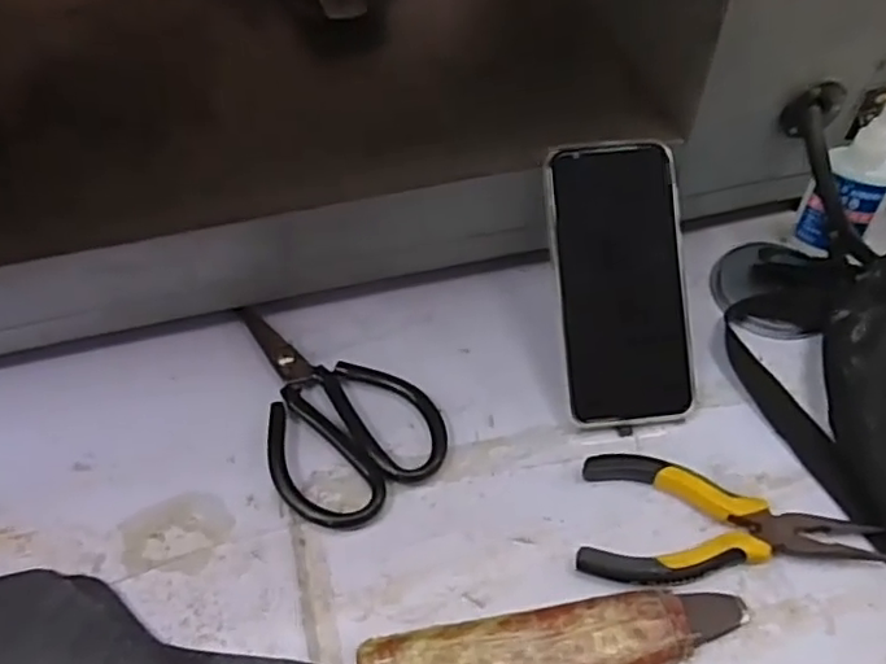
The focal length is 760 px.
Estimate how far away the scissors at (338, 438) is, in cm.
45.4
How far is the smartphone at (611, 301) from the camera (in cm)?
44.4
